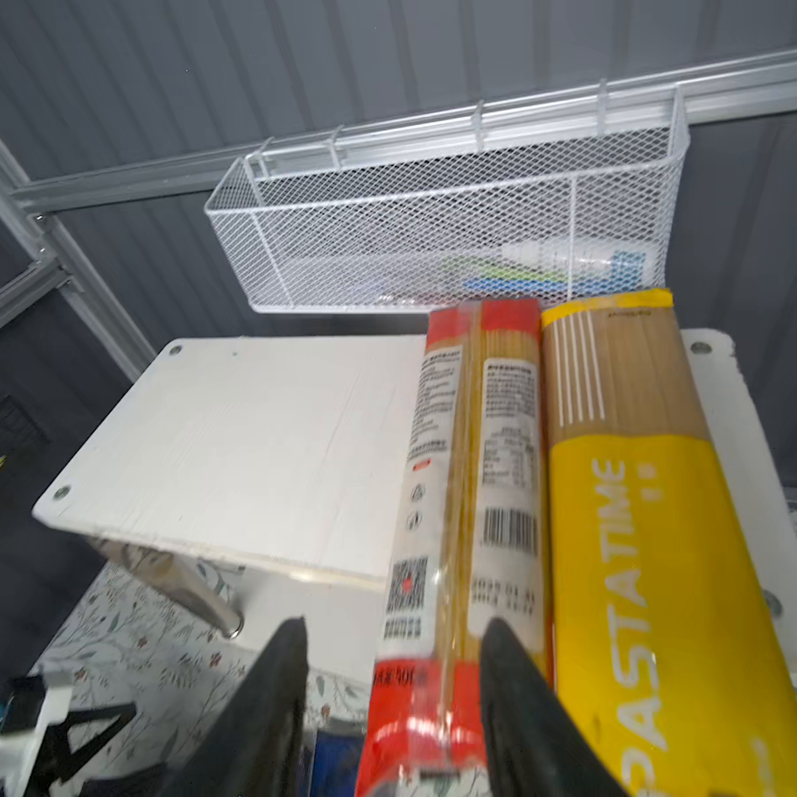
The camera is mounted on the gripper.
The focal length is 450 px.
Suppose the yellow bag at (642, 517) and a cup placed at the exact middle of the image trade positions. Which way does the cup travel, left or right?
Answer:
right
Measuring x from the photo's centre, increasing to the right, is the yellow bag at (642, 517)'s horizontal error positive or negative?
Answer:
positive
